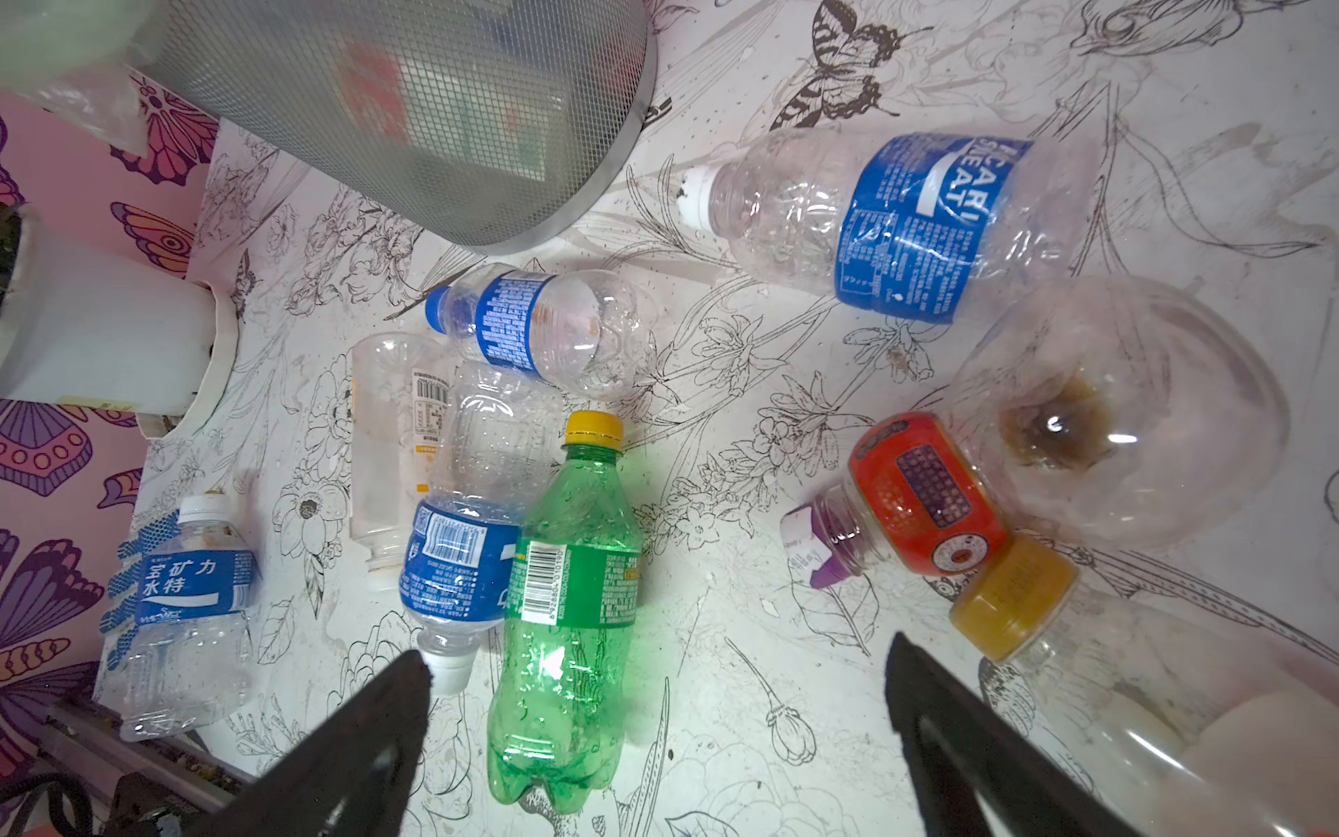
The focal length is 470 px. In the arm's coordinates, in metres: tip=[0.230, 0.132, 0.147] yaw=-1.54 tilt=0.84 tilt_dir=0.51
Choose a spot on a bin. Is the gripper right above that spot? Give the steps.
Bin: pixel (434, 109)
Spot straight below the gripper: (798, 604)
Offset right in the picture ~ -0.135 m
Offset up in the picture ~ 0.210 m
Picture right, in the arm's axes = (cos(yaw), sin(yaw)) = (cos(-1.54), sin(-1.54)) = (0.031, -1.000)
Picture up, in the arm's axes = (-sin(yaw), cos(yaw)) = (1.000, 0.031)
Move = offset right * picture right + offset up * picture up = -0.135 * (0.031, -1.000) + 0.210 * (1.000, 0.031) = (0.206, 0.142) m
Goal = tip + move = (0.230, 0.132) + (0.206, 0.142) = (0.436, 0.274) m
Length of the move = sqrt(0.206**2 + 0.142**2) = 0.250 m
Lined up (within 0.02 m)? 0.250 >= 0.02, so no
